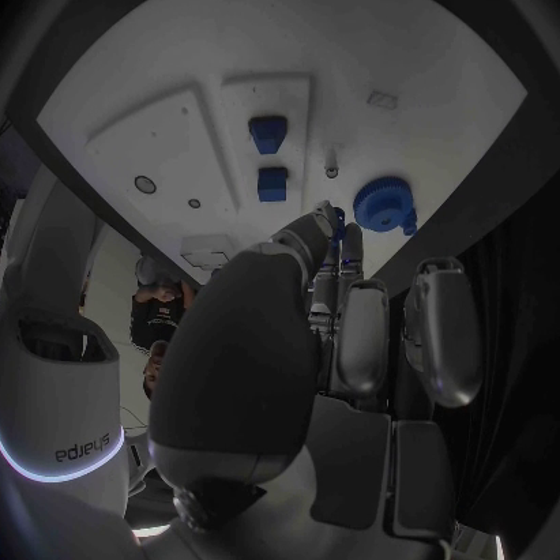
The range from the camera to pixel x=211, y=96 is 9 cm.
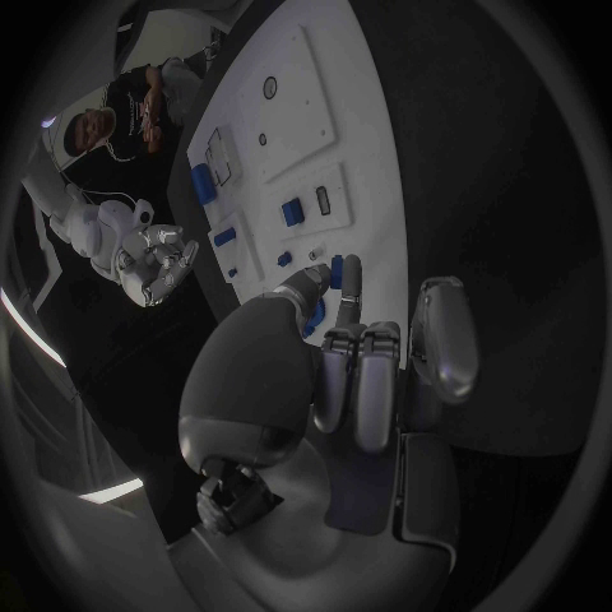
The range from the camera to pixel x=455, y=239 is 11 cm.
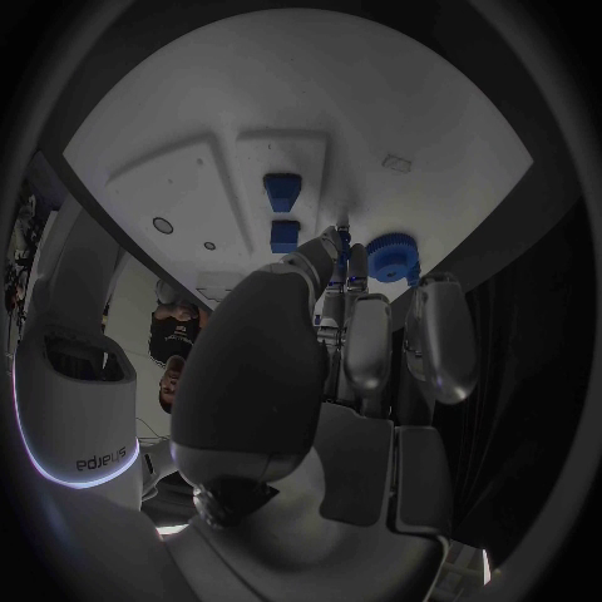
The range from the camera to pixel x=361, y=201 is 12 cm.
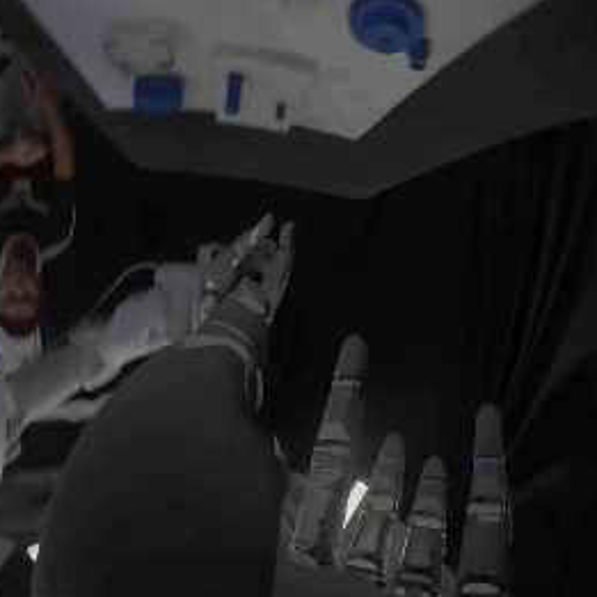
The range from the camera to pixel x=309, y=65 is 31 cm.
